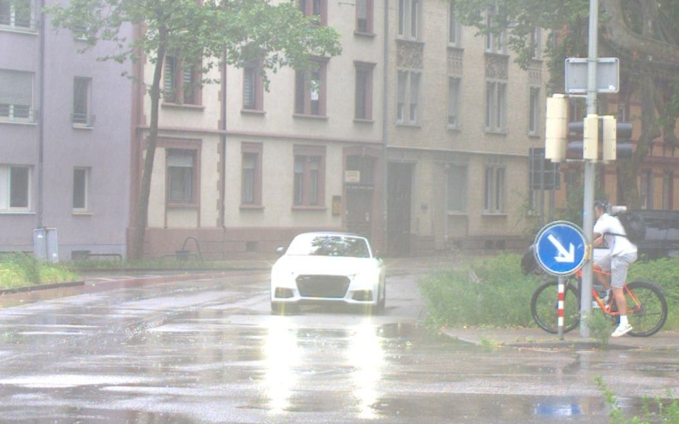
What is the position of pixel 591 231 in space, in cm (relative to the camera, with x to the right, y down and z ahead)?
(308, 24, 2767)

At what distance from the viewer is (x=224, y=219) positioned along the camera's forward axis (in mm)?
76343

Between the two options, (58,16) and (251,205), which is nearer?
(58,16)

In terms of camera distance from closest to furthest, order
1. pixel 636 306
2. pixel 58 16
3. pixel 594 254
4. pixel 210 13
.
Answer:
1. pixel 594 254
2. pixel 636 306
3. pixel 210 13
4. pixel 58 16

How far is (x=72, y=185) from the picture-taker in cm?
6944

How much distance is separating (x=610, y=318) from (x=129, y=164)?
46047mm

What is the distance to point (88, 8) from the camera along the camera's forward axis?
65.0 m

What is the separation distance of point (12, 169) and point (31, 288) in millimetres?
24496

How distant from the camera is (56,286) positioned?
145 ft

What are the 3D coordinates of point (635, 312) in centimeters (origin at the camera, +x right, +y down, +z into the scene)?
(399, 135, 3047)

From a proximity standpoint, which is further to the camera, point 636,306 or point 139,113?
point 139,113

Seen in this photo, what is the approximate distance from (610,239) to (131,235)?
150 ft

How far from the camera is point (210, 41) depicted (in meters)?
64.6

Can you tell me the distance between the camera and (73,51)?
227 feet

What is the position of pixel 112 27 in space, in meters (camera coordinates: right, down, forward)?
(-6.59, -5.29, 65.26)

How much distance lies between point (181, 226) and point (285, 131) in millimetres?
7300

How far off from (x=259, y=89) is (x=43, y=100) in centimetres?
1176

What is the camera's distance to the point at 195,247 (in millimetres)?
74783

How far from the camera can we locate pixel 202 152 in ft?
248

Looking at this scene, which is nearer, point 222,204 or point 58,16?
point 58,16

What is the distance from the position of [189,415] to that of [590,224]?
12.7 metres

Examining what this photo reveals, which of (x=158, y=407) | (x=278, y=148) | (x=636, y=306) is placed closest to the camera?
(x=158, y=407)

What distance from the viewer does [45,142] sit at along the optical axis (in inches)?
2686
